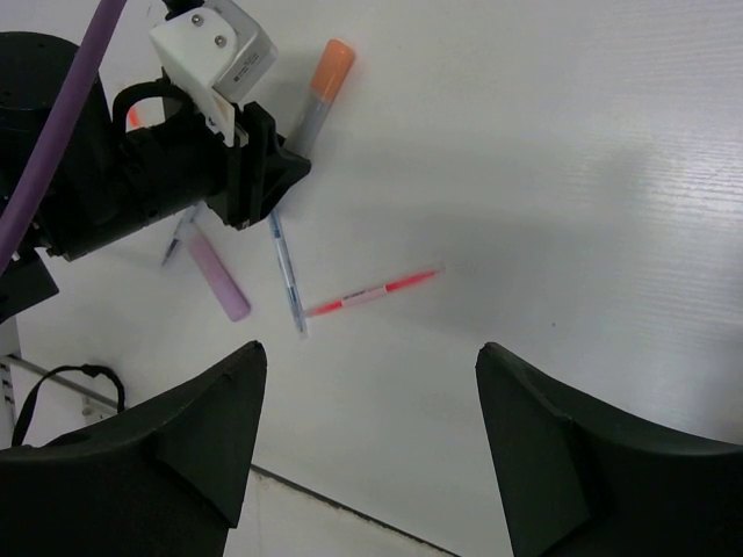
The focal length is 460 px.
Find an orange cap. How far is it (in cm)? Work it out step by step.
Pixel: (339, 57)
Opposite edges: (319, 95), (344, 44)
Apparent size = √((344 - 319)² + (95 - 44)²) = 57 px
True size ≈ 4.5 cm
Depth = focal length · true size / apparent size = 460 · 4.5 / 57 = 36.3 cm
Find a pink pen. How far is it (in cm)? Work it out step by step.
Pixel: (236, 306)
Opposite edges: (185, 223), (243, 317)
Apparent size = √((243 - 185)² + (317 - 223)²) = 110 px
True size ≈ 12.2 cm
Depth = focal length · true size / apparent size = 460 · 12.2 / 110 = 51.0 cm
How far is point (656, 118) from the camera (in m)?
0.286
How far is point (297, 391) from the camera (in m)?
0.470
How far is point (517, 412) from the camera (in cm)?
10.9
